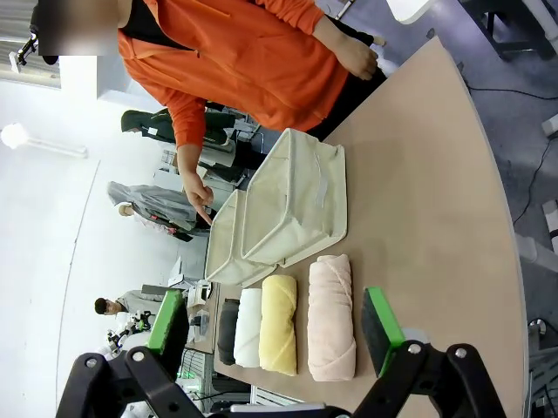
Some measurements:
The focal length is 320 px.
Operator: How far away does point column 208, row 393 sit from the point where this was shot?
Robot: I'd say 191.7 centimetres.
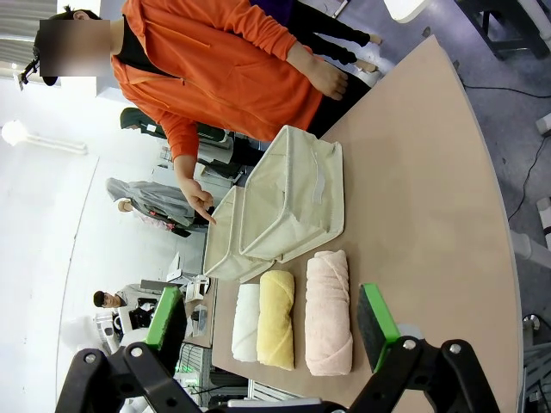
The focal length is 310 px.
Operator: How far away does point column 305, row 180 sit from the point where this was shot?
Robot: I'd say 57.9 centimetres.
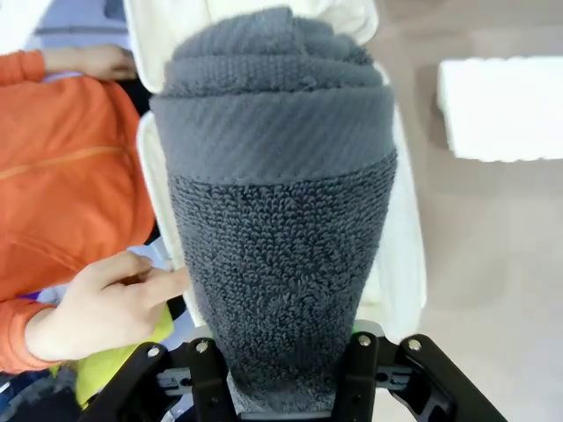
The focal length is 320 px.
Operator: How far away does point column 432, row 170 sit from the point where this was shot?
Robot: I'd say 29.2 centimetres.
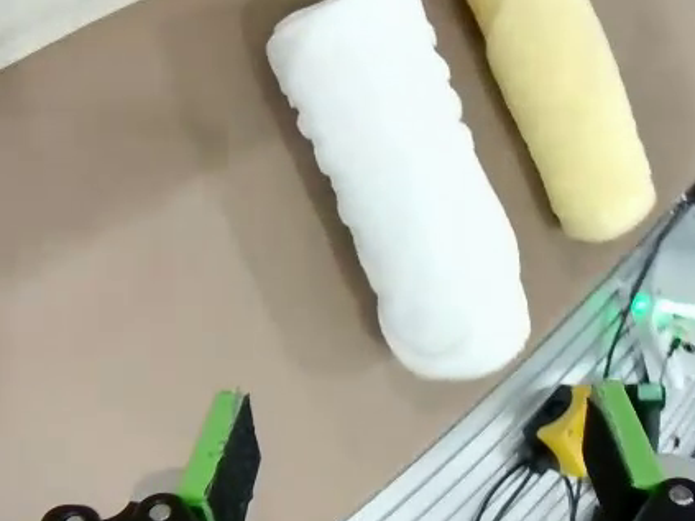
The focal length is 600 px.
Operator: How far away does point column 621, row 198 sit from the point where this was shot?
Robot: I'd say 36.9 centimetres.
